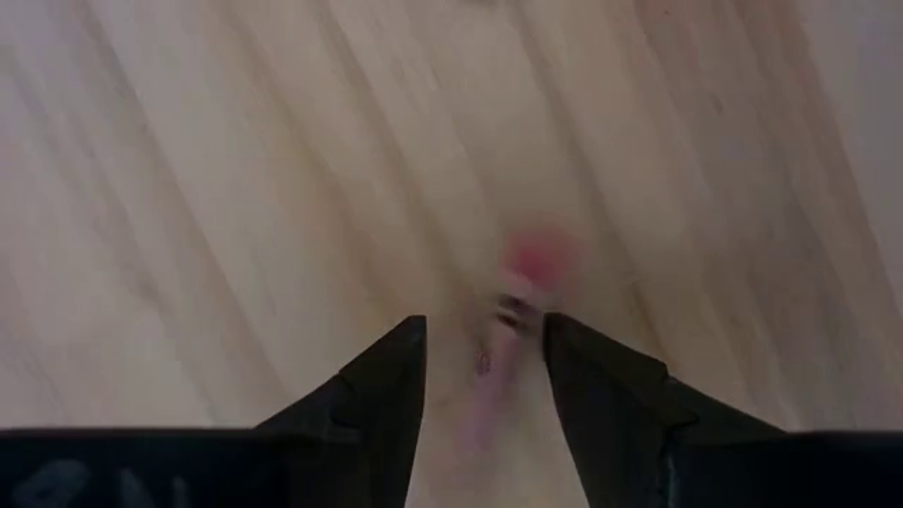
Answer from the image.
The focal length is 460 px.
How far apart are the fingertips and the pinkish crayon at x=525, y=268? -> 2.0 centimetres
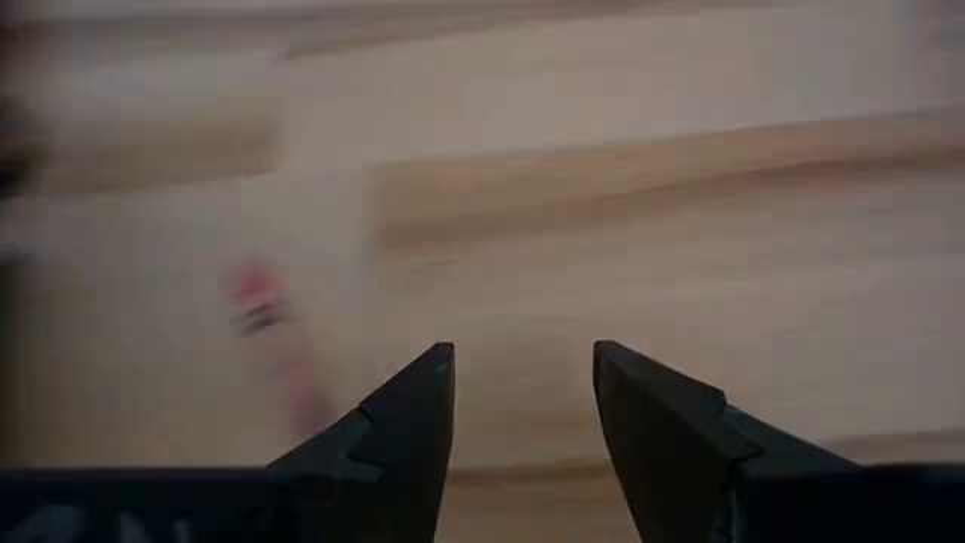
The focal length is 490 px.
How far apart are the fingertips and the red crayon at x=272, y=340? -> 8.2 centimetres
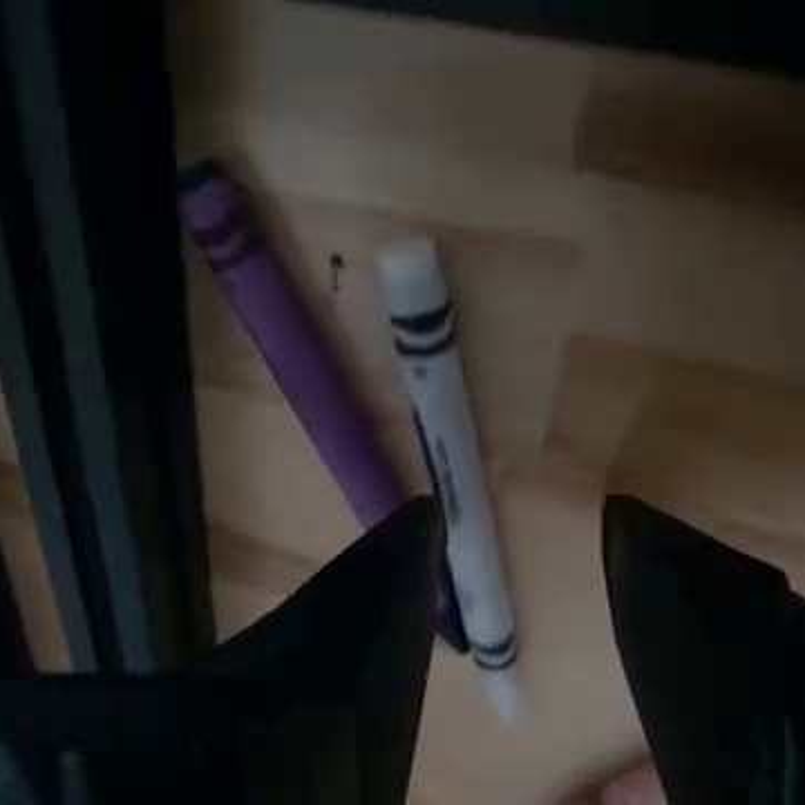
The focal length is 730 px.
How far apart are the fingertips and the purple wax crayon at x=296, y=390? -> 4.2 centimetres
